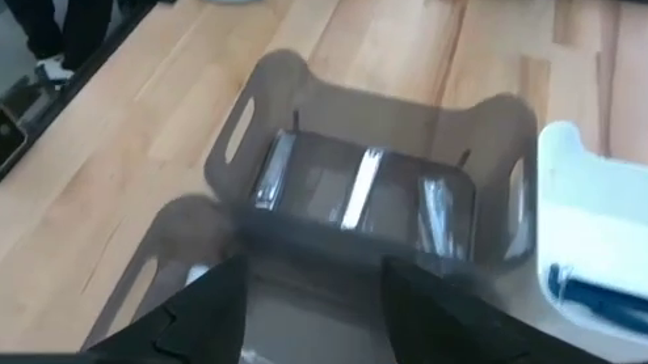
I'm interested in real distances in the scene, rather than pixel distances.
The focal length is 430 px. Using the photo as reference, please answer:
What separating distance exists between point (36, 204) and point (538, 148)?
37.9 centimetres

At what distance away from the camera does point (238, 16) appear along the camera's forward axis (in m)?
0.485

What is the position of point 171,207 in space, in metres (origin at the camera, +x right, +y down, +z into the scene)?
(-0.090, 0.015, 0.243)

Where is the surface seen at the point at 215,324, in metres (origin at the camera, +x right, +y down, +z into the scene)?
(-0.019, 0.024, 0.070)

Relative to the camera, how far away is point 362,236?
243mm

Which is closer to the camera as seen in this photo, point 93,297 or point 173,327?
point 173,327

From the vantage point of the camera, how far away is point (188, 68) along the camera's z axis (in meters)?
0.431

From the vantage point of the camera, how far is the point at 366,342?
28.5 centimetres

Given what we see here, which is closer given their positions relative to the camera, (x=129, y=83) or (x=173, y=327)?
(x=173, y=327)

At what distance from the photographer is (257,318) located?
28.8 cm

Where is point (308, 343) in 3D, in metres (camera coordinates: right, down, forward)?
(-0.010, 0.109, 0.281)

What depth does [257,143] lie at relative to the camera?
34.6cm

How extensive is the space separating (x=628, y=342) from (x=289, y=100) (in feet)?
0.884

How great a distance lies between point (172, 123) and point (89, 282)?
16.1 cm

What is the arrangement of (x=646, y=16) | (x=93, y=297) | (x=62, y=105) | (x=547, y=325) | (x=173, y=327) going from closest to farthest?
(x=173, y=327)
(x=547, y=325)
(x=93, y=297)
(x=62, y=105)
(x=646, y=16)

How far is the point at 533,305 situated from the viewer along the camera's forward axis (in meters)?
0.230

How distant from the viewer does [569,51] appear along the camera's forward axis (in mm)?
476

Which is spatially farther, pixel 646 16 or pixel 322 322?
pixel 646 16

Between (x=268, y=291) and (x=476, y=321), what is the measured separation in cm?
24.6

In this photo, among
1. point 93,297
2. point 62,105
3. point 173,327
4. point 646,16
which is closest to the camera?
point 173,327

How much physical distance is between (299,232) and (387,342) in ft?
0.327

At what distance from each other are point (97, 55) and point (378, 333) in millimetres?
396

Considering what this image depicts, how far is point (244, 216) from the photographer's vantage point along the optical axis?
26.3 cm
